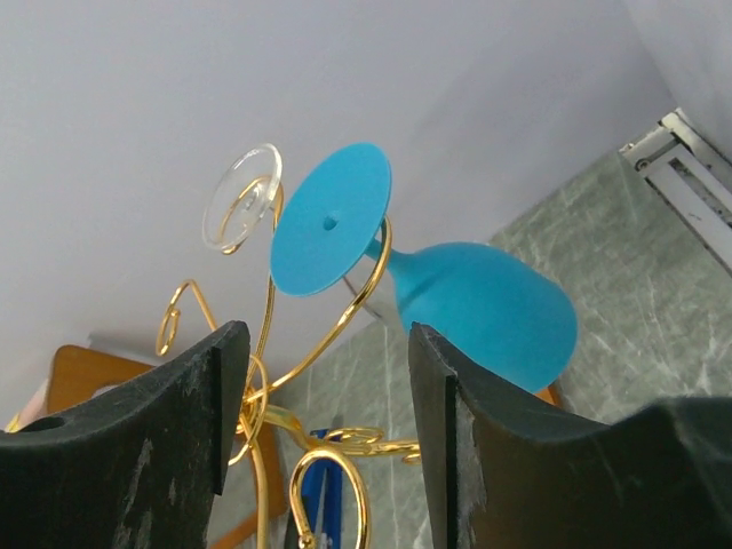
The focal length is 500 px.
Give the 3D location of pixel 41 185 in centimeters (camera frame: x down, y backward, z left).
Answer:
(-8.0, -43.1, 29.1)

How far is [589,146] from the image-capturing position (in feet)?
1.680

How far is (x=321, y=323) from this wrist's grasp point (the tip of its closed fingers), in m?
0.513

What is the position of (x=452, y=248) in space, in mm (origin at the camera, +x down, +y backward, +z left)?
(-14, -263, -45)

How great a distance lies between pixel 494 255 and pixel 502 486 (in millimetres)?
215

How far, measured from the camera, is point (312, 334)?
2.204ft

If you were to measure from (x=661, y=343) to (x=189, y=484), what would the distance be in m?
0.433

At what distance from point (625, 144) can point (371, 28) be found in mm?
301

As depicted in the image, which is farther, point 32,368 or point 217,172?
point 32,368

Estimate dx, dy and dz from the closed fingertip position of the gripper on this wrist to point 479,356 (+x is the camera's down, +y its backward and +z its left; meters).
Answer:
(0.025, -0.112, -0.070)

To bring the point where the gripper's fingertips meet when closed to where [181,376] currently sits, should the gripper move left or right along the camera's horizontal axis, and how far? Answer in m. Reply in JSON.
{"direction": "left", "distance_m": 0.027}

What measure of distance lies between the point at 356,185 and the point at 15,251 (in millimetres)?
434

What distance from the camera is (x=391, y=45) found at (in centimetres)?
39.5

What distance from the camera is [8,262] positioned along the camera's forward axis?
486 mm

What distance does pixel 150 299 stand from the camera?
1.855ft

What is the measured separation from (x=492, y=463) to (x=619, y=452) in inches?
1.05

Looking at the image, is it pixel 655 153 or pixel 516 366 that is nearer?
pixel 516 366

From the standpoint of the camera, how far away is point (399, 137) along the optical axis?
463 millimetres

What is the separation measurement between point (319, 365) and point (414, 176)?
32.8 centimetres

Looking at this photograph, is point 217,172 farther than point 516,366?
Yes

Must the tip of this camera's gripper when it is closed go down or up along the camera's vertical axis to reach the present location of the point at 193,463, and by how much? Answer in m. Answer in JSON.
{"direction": "down", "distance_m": 0.020}

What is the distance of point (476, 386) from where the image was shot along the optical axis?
9.6cm

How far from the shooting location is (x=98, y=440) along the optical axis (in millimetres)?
65

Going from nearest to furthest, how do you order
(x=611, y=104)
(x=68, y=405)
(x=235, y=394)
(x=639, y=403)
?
1. (x=235, y=394)
2. (x=639, y=403)
3. (x=611, y=104)
4. (x=68, y=405)

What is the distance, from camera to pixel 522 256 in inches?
21.49

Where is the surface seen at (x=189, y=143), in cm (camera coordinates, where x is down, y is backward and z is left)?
(-11.4, -42.6, 15.5)

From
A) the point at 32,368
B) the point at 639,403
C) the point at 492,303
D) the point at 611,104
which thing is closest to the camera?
the point at 492,303
